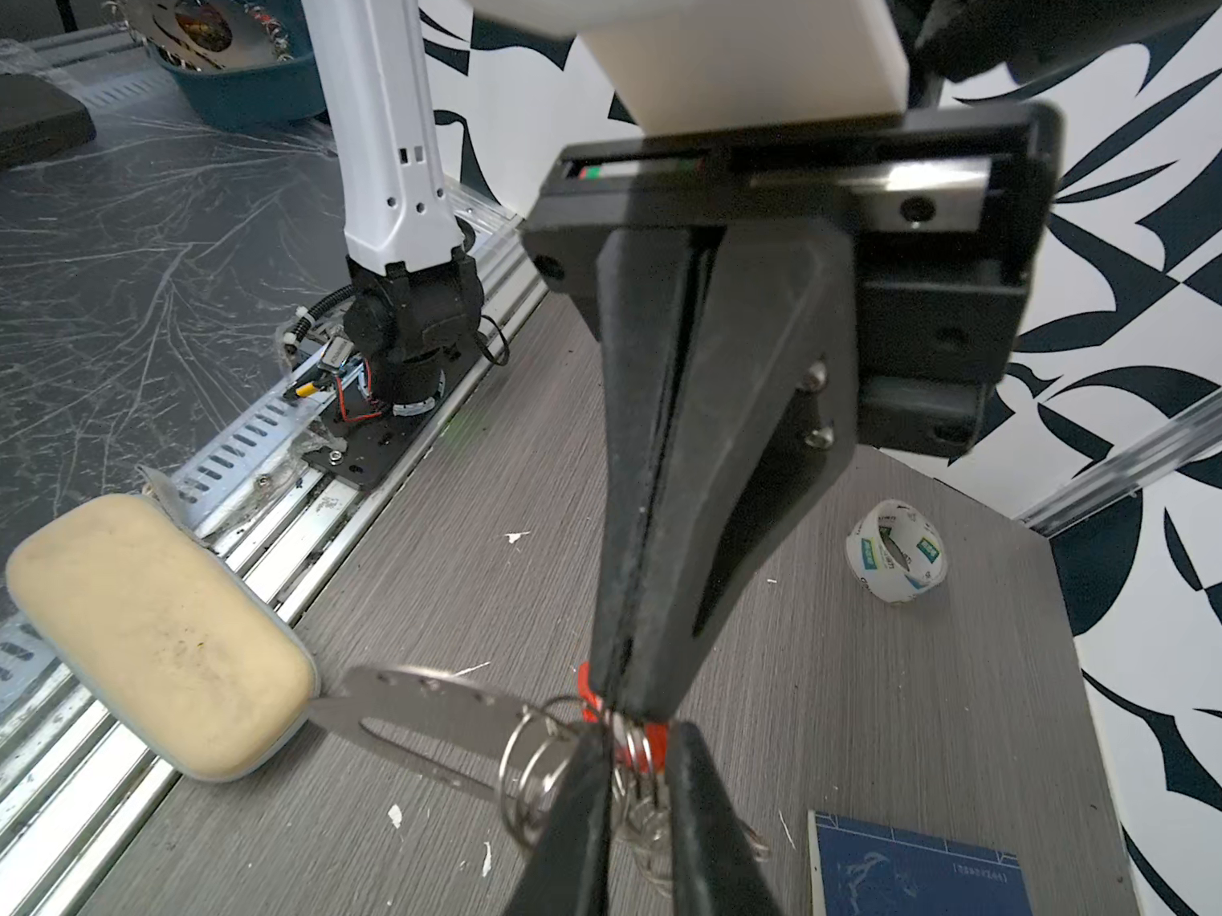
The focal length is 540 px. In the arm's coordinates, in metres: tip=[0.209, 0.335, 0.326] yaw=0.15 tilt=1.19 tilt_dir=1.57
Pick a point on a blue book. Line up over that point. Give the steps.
Blue book: pixel (885, 870)
Spot straight below the gripper: (448, 875)
Gap right in the image ≈ 0.304 m
Gap up in the image ≈ 0.005 m
Image right, in the arm's axes = (cos(yaw), sin(yaw)) = (cos(0.15), sin(0.15)) = (0.989, 0.149)
Image up, in the arm's axes = (-sin(yaw), cos(yaw)) = (-0.149, 0.989)
Move = gap right × image right + gap up × image up = 0.304 × (0.989, 0.149) + 0.005 × (-0.149, 0.989) = (0.300, 0.050) m
Goal = tip + move = (0.209, 0.335) + (0.300, 0.050) = (0.509, 0.385) m
Length of the move = √(0.300² + 0.050²) = 0.304 m
Lined up before moving (within 0.02 m)? 0.304 ≥ 0.02, so no
